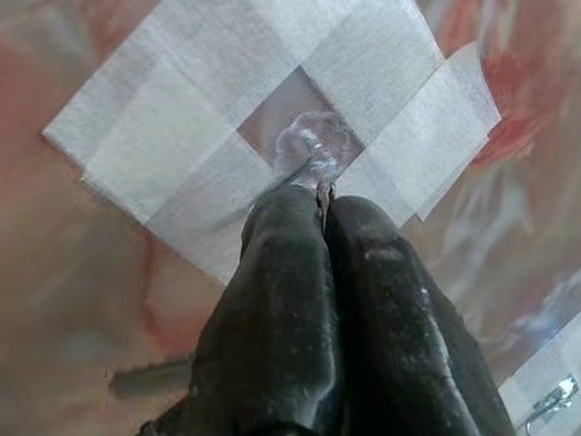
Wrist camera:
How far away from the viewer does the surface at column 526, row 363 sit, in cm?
Around 24.0 cm.
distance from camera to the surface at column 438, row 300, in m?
Around 0.066 m.
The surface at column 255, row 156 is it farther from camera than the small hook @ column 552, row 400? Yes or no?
No.
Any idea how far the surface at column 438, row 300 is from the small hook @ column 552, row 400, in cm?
Around 24.5 cm.
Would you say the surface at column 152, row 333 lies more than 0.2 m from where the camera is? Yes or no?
No.
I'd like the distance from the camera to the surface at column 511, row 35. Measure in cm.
Around 15.1 cm.
